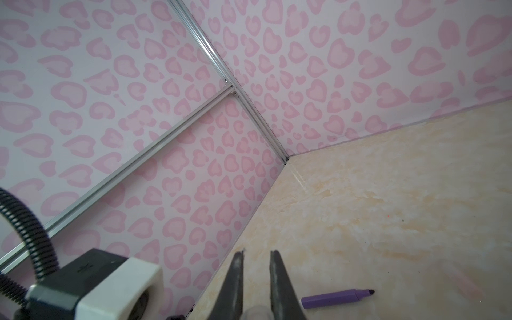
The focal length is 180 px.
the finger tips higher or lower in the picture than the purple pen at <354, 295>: higher
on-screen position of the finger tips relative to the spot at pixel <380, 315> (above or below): above
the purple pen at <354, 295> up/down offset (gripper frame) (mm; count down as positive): 207
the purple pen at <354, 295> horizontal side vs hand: right
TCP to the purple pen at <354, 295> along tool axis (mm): 94
